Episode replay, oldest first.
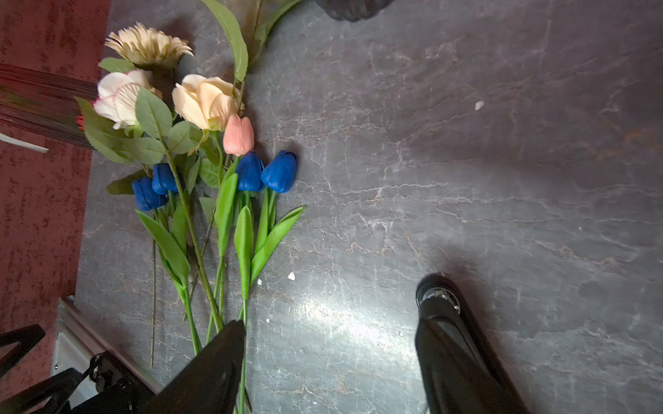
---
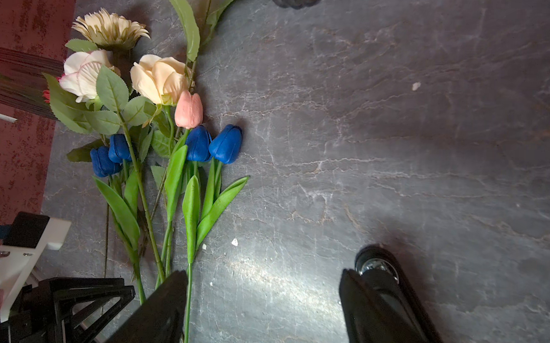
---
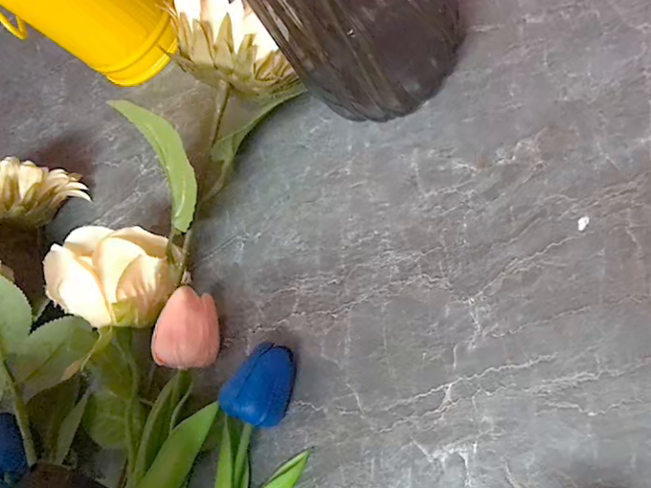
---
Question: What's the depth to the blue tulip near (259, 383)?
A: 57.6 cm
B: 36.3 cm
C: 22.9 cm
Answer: B

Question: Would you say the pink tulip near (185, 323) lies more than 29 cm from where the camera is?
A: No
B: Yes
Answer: B

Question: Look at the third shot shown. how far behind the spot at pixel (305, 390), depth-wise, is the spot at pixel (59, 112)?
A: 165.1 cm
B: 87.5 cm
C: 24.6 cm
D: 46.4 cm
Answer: C

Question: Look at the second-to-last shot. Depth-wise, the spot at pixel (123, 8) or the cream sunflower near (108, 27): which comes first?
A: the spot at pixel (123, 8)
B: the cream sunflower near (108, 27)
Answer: B

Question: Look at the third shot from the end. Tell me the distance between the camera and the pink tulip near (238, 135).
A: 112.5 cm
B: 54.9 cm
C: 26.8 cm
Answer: C

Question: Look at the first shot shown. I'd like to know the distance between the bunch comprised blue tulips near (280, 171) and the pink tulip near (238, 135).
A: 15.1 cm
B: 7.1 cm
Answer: B

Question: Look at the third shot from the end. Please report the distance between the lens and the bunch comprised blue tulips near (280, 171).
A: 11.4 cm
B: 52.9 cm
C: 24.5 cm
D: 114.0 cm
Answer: C

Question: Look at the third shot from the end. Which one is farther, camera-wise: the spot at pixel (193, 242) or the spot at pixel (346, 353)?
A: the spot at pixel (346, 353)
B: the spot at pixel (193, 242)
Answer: B

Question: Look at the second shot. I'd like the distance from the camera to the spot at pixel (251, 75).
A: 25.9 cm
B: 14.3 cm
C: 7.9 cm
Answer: A

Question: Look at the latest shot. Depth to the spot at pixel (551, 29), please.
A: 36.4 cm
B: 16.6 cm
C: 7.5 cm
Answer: A

